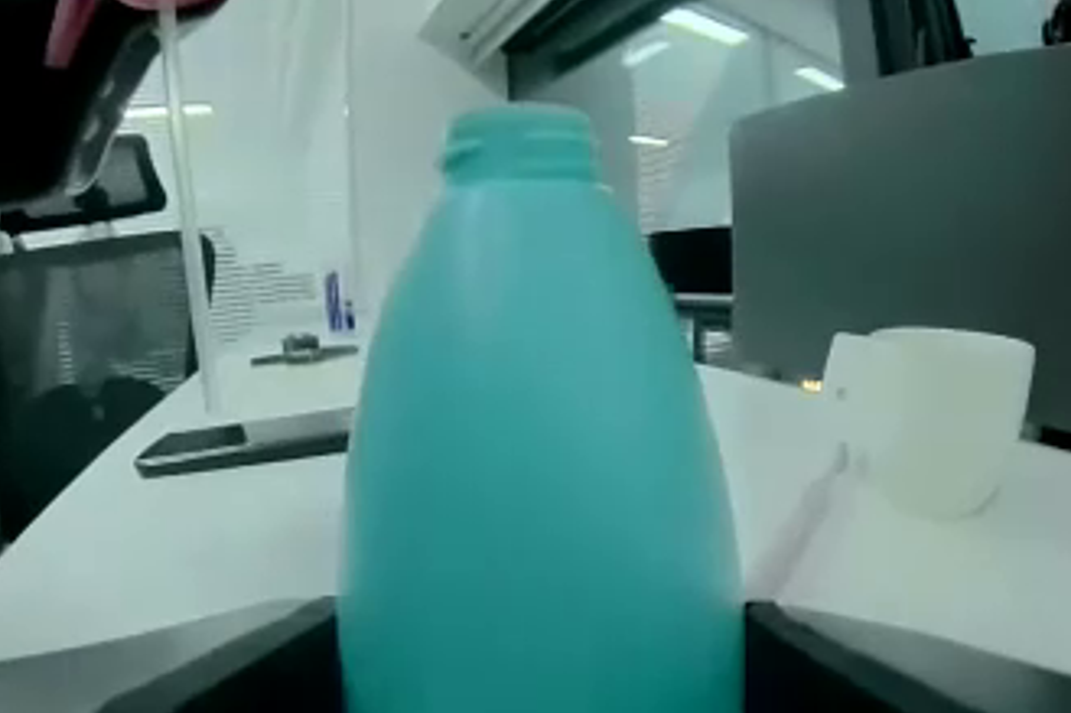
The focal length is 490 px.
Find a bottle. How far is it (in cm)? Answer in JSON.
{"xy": [542, 561], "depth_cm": 5.9}
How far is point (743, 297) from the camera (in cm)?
44.8
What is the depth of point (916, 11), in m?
0.582
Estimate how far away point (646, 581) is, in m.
0.061
